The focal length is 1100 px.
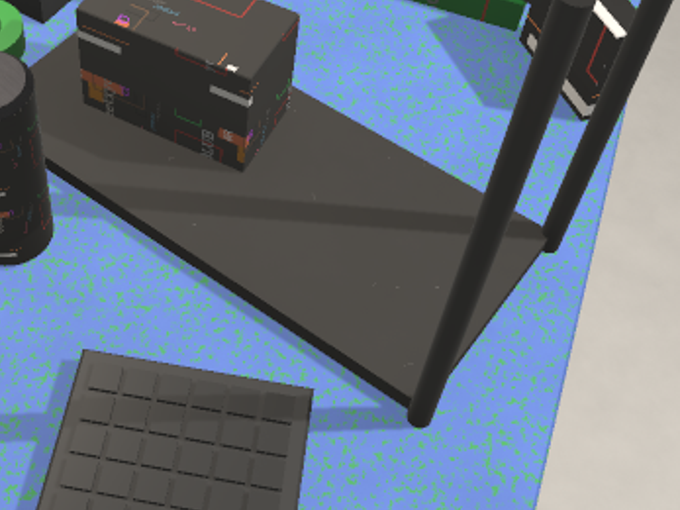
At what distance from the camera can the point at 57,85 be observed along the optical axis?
720 millimetres

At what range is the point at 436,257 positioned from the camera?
2.208 ft

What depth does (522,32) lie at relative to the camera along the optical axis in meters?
0.807

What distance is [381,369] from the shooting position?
2.043ft

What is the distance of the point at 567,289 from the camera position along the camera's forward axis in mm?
687

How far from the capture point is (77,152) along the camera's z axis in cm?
68.8

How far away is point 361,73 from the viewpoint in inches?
30.57
